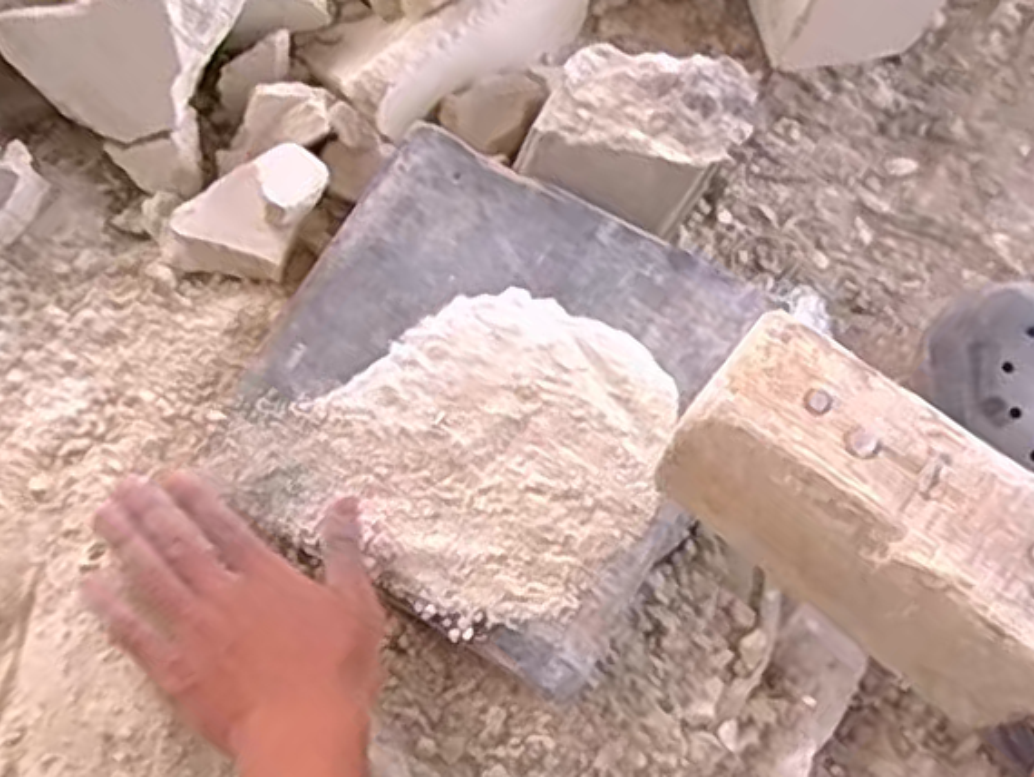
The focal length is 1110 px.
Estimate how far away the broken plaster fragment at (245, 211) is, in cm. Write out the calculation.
Endpoints: (163, 258), (327, 169)
Physical span: about 11.0 cm
Apparent span = sqrt((327 - 163)^2 + (258 - 169)^2) = 187 px
Distance from the camera = focal length * physical span / apparent span = 1110 * 11.0 / 187 = 65.3 cm
